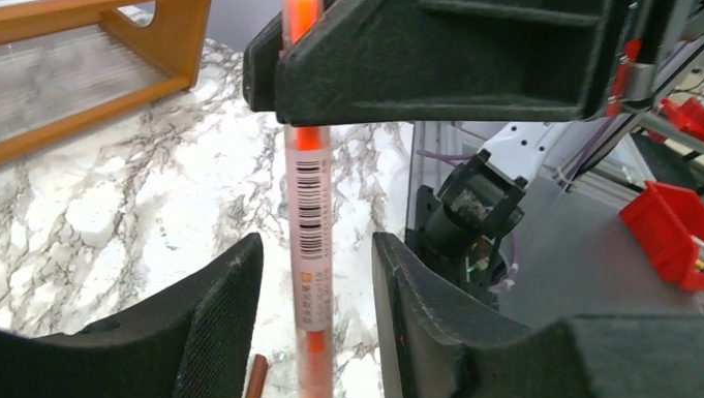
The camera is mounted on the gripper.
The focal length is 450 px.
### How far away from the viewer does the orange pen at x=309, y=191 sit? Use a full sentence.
The image puts the orange pen at x=309, y=191 at a depth of 3.8 in.

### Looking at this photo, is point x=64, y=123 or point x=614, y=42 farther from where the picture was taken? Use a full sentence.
Comparing point x=614, y=42 and point x=64, y=123, the more distant object is point x=64, y=123.

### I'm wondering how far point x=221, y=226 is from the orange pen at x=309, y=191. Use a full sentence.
Between the orange pen at x=309, y=191 and point x=221, y=226, the distance is 16.1 in.

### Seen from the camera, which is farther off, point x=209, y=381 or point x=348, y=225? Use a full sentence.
Of point x=209, y=381 and point x=348, y=225, the one sitting further away is point x=348, y=225.

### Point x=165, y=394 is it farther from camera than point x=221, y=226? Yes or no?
no

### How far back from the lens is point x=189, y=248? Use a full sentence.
Along the camera's viewing axis, point x=189, y=248 is 17.7 in out.

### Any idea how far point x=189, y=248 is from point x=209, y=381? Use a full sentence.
The estimated distance from point x=209, y=381 to point x=189, y=248 is 15.4 in.

